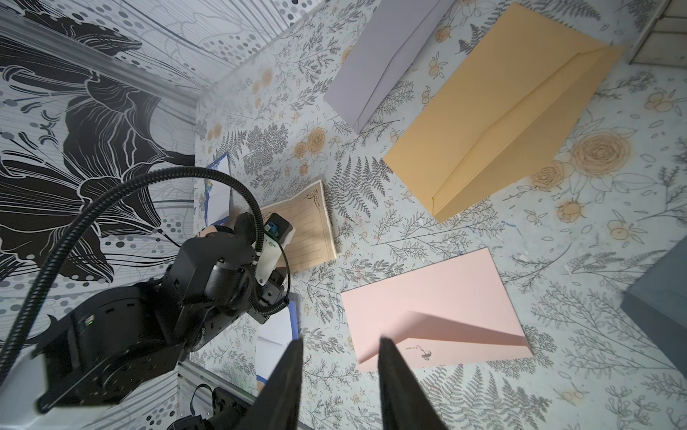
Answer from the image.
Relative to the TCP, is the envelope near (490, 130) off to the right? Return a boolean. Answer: true
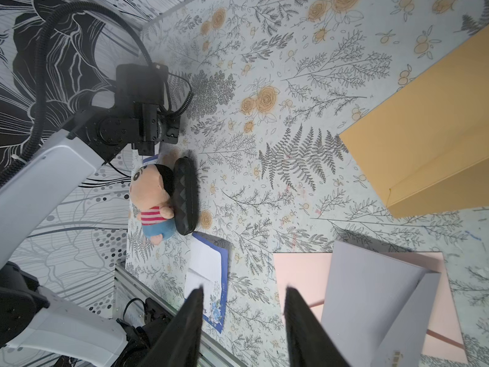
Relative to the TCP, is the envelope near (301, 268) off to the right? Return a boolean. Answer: true
